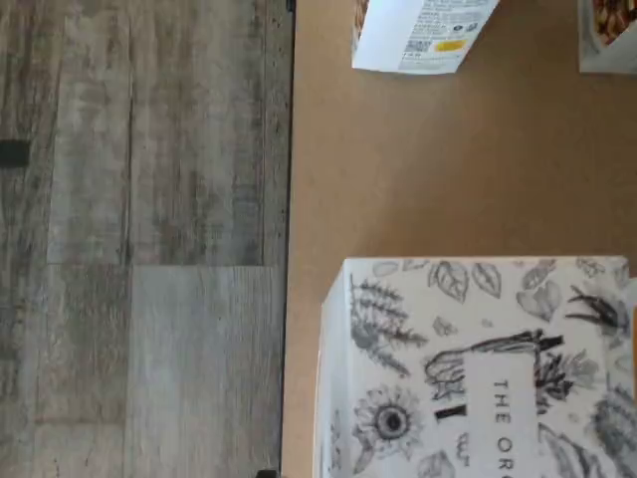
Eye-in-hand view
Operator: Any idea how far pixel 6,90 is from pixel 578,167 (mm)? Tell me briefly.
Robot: Around 358 millimeters, point to point.
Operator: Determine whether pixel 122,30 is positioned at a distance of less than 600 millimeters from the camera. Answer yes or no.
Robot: yes
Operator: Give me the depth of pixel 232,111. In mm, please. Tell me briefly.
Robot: 401 millimeters, roughly.
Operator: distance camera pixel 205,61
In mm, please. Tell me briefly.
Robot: Its depth is about 406 millimeters.
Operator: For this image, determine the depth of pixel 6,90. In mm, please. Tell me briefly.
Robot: It's roughly 395 millimeters from the lens.
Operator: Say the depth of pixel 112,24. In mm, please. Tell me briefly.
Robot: Maybe 406 millimeters.
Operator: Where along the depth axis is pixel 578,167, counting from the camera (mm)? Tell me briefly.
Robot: It's about 331 millimeters away.
